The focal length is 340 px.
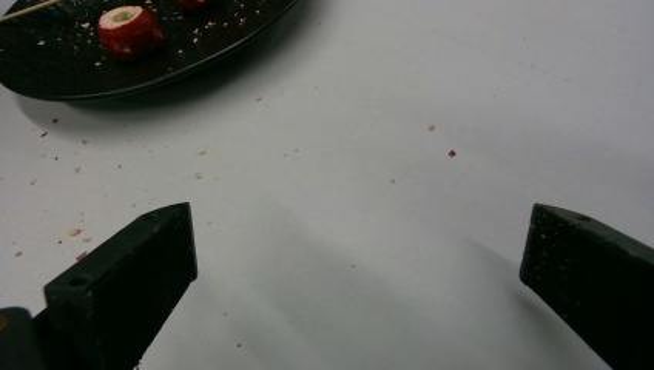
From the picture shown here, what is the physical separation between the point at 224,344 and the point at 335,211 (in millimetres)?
58

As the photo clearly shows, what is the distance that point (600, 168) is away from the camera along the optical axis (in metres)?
0.12

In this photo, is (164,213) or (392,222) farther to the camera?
(392,222)

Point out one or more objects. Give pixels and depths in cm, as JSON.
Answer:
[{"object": "plate", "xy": [47, 62], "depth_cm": 19.1}]

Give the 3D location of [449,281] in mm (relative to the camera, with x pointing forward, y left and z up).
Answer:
(106, -39, -31)

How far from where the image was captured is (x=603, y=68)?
0.471 ft

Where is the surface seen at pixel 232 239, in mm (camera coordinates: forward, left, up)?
(126, 35, -21)

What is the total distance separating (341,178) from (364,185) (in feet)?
0.03

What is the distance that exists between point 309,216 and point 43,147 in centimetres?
15.2

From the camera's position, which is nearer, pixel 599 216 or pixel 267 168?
pixel 599 216

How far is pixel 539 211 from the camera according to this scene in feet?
0.26

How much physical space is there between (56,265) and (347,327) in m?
0.12

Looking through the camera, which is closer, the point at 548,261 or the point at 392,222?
the point at 548,261

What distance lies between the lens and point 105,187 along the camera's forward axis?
0.15m

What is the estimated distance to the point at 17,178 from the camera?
0.537 feet

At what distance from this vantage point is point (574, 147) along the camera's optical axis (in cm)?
12.5

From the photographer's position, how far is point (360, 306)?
4.17 inches

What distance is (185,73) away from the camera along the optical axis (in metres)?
0.15
